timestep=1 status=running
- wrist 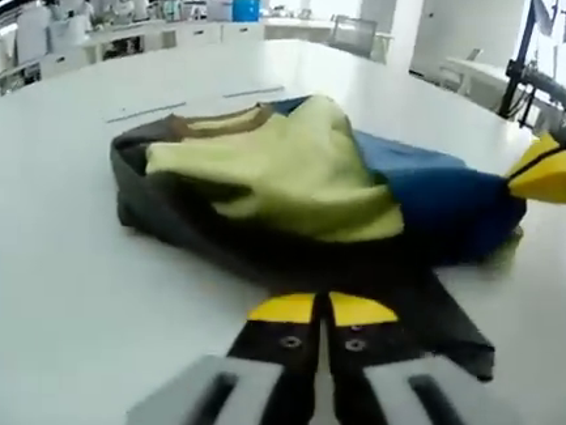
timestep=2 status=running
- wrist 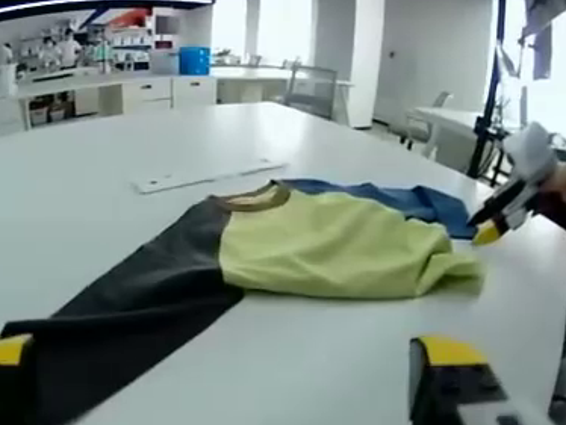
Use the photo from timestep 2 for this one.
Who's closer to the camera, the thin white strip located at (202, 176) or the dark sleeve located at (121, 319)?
The dark sleeve is in front.
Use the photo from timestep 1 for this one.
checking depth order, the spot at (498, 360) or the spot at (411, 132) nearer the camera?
The spot at (498, 360) is nearer the lens.
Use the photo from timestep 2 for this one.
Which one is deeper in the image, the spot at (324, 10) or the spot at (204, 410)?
The spot at (324, 10) is the more distant one.
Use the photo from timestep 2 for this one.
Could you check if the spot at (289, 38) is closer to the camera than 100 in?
No
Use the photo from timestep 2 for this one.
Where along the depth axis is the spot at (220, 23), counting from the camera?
It's about 250.7 in away.
